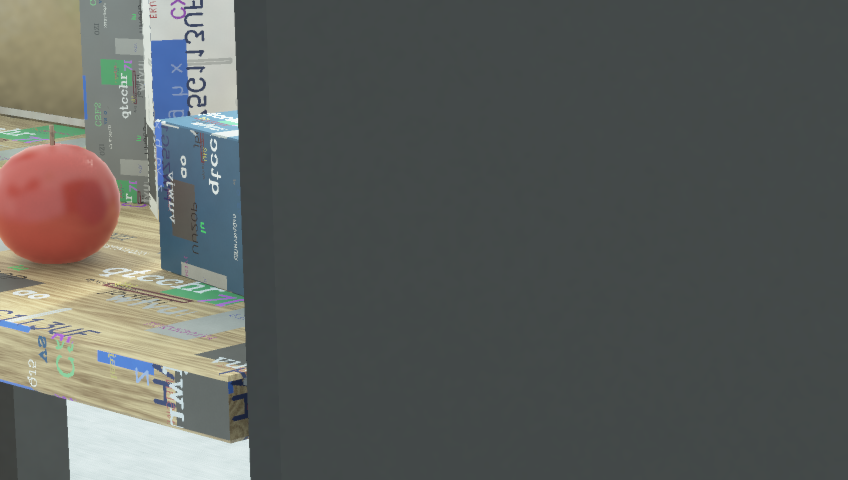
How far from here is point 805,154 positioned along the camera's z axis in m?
1.44

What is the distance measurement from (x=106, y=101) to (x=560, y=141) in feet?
1.36

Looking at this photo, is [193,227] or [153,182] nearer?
[193,227]

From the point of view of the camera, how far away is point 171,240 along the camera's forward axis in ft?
4.80

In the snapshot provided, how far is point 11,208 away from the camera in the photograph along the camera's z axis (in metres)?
1.47

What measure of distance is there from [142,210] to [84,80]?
84 mm

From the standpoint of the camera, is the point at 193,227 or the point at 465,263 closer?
the point at 465,263

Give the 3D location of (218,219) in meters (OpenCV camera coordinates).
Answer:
(-0.100, -0.010, 1.421)

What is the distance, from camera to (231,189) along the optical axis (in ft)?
4.62

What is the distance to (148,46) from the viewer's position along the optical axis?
5.239 ft

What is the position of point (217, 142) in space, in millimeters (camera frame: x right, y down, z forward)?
(-99, -47, 1412)

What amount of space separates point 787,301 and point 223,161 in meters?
0.29

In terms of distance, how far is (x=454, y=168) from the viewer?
4.173 ft

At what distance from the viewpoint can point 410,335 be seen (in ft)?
4.15

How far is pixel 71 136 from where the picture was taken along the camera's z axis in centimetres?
189.8

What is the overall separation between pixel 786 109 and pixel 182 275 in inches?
12.17

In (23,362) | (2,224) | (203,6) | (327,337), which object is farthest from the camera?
(203,6)

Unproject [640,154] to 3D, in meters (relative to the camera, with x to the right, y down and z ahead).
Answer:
(0.100, -0.040, 1.356)

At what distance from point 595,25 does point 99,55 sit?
1.372 ft

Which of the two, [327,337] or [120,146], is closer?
[327,337]

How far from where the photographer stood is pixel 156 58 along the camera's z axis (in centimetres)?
158.7

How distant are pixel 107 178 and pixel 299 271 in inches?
11.57

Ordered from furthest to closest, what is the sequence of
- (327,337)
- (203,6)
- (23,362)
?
(203,6) > (23,362) > (327,337)
